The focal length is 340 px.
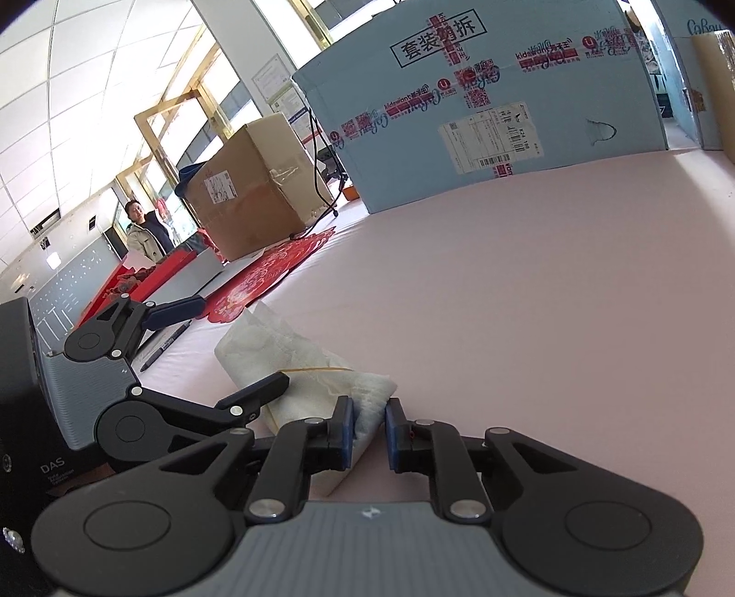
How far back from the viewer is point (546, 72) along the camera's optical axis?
0.277m

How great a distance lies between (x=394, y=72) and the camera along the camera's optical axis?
371 mm

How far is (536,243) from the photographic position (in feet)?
0.793

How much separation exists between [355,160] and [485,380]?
0.450m

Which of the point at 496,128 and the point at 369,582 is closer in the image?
the point at 369,582

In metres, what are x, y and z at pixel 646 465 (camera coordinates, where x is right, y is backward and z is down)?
(0.102, -0.088, 0.051)

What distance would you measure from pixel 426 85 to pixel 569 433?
43.6 centimetres

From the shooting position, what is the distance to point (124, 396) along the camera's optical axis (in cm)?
15.6

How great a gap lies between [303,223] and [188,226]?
3.807 metres

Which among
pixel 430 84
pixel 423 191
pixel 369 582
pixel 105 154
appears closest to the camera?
pixel 369 582

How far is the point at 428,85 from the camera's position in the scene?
364 mm

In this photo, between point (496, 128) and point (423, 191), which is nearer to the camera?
point (496, 128)

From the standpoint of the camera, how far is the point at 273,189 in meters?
0.696

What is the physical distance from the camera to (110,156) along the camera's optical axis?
3030 mm

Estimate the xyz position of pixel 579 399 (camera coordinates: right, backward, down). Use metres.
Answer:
(0.091, -0.128, 0.031)

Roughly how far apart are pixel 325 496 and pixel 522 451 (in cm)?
9.2

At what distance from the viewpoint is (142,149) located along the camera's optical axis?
11.027 feet

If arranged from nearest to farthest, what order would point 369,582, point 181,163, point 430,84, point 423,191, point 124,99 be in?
point 369,582 → point 430,84 → point 423,191 → point 124,99 → point 181,163

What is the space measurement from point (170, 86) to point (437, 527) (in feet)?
13.087

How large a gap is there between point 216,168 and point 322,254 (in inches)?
19.33

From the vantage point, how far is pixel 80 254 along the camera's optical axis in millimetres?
4663

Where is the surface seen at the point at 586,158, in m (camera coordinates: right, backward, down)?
(0.265, -0.323, -0.207)
